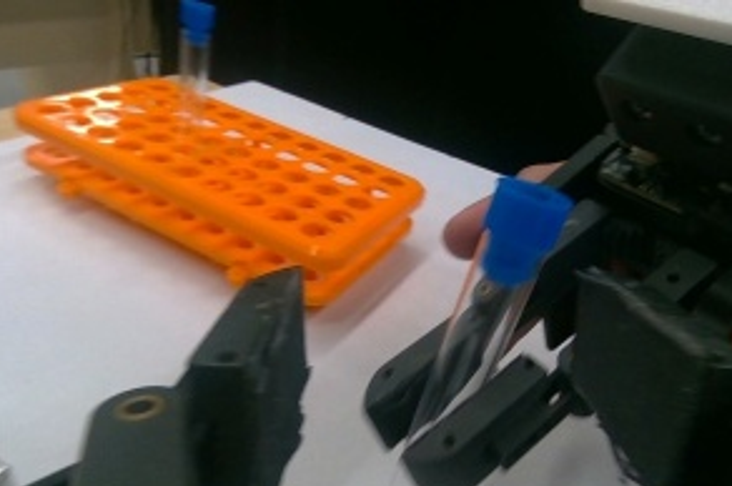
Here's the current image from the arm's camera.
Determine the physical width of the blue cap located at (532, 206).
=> 15 millimeters.
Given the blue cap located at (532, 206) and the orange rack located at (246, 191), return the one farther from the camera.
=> The orange rack.
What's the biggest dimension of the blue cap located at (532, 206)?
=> 22 millimeters.
